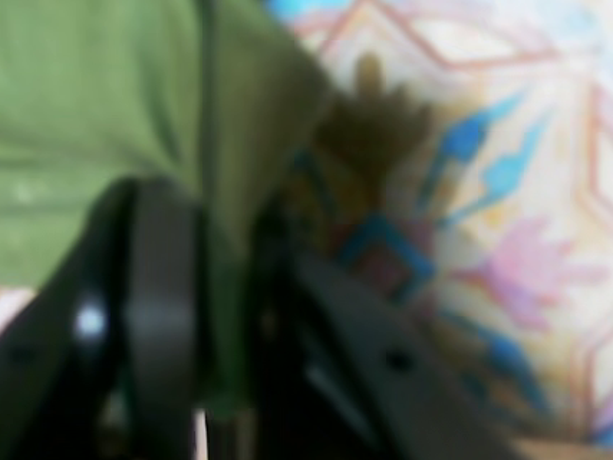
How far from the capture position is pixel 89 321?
86 millimetres

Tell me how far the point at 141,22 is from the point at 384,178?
41 mm

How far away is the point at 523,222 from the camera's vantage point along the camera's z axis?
0.376ft

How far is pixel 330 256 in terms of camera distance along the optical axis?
12.2 centimetres

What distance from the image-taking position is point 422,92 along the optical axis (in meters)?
0.114

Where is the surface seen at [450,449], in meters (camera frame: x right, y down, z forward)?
(0.013, 0.020, 0.072)

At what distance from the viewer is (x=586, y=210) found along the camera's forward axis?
11.2cm

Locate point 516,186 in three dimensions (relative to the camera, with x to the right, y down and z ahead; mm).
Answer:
(28, -6, 114)

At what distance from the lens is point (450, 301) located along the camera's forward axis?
0.390 ft

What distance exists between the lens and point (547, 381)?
0.118 meters

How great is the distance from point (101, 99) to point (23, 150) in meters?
0.020

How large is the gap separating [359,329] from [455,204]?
3.5cm

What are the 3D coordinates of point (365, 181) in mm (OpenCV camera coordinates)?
(8, -7, 119)

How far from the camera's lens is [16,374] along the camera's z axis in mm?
77

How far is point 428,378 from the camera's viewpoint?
0.269 feet
